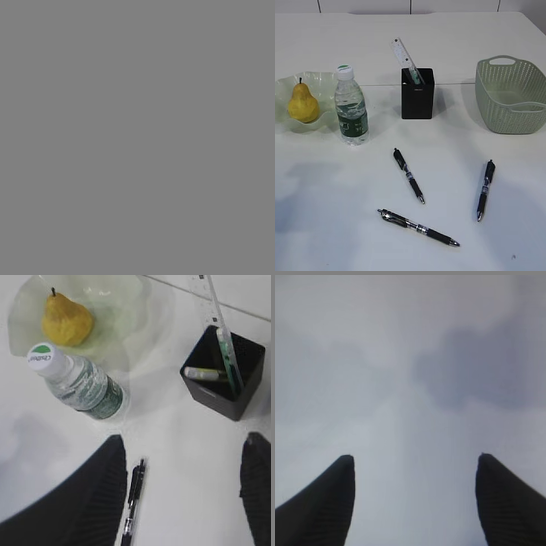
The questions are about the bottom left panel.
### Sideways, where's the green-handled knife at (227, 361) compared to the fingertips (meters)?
0.061 m right to line up with the green-handled knife at (227, 361).

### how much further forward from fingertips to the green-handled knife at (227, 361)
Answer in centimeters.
About 26.2 cm.

